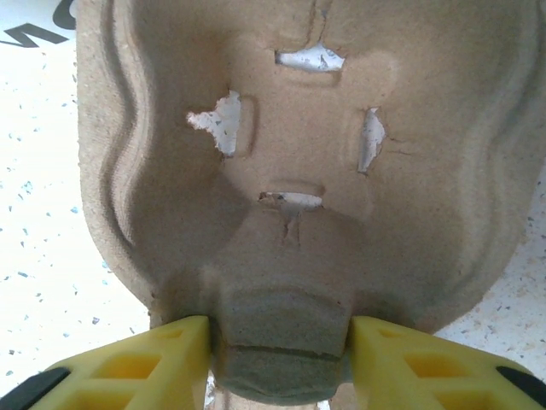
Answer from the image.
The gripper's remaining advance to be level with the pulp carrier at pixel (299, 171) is 1.6 in.
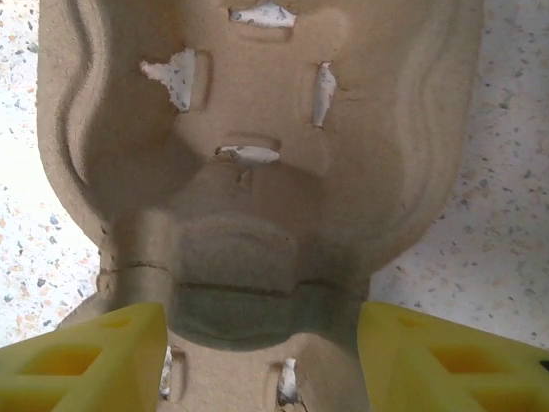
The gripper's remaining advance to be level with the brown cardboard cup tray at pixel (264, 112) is 2.4 in.
